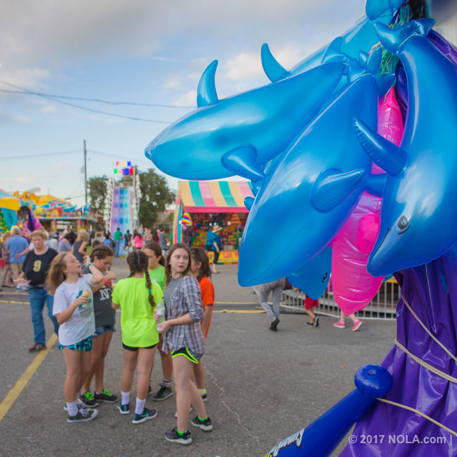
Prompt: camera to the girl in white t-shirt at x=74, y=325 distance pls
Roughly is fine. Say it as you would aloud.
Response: Four hundred forty-one centimetres

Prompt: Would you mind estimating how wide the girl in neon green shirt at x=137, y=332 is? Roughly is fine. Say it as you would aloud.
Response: Thirty-one centimetres

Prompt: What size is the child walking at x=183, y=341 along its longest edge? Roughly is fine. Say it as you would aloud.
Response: One hundred fifty-eight centimetres

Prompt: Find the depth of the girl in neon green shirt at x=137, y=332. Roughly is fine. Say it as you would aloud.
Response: Four hundred forty-six centimetres

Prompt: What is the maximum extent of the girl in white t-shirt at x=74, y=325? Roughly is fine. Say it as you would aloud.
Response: One hundred forty-three centimetres

